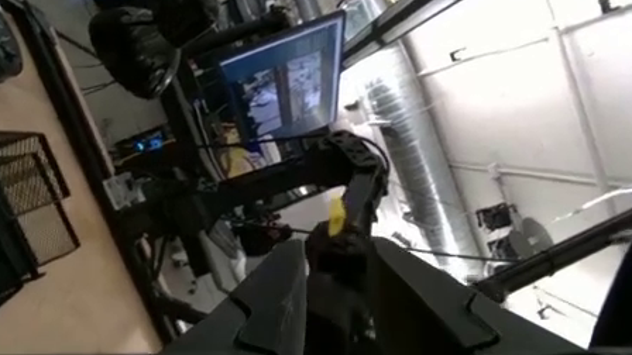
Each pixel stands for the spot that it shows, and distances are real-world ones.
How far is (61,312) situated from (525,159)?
4201 mm

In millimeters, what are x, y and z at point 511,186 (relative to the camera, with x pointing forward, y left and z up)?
(4450, -1849, -87)

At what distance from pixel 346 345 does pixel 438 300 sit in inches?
11.67

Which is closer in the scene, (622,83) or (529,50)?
(622,83)

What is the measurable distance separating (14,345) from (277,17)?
1.273m

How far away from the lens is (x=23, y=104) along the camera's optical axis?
567 mm

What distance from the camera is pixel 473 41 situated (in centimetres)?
404.0

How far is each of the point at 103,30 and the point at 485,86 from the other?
4.061 m

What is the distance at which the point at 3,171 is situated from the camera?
294 mm

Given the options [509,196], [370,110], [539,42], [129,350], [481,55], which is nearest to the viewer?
[129,350]

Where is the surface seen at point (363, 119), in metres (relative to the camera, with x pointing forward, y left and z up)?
(5.692, -0.573, 0.723)

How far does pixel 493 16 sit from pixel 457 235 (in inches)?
98.17

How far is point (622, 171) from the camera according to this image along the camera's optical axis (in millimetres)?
3173

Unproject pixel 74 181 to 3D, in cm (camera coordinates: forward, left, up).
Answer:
(63.8, 34.9, -0.5)

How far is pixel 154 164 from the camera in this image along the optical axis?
1247 mm

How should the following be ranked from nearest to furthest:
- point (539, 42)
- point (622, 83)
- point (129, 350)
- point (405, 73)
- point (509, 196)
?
point (129, 350) → point (622, 83) → point (539, 42) → point (509, 196) → point (405, 73)

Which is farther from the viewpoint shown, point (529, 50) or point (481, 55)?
point (481, 55)

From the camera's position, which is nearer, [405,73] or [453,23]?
[453,23]

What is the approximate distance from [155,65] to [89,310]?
31.9 centimetres

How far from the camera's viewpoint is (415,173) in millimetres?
5354

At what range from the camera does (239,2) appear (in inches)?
214.83

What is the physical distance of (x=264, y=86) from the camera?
1.547 m

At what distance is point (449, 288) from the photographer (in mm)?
78
